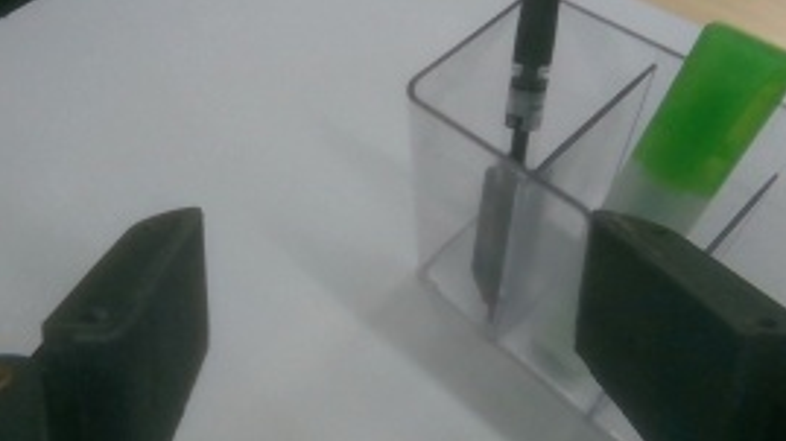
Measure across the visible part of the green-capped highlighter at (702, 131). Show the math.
Real size ≈ 2.3 cm
Edge pixels: (661, 107), (741, 154)
Apparent size = √((741 - 661)² + (154 - 107)²) = 93 px
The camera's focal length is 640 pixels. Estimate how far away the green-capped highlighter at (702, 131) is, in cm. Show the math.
Depth = focal length · real size / apparent size = 640 · 2.3 / 93 = 15.8 cm
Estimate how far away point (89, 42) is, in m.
0.371
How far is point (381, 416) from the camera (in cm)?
22.6
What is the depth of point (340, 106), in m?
0.319
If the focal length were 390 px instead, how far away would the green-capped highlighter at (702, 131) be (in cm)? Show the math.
Depth = focal length · real size / apparent size = 390 · 2.3 / 93 = 9.6 cm
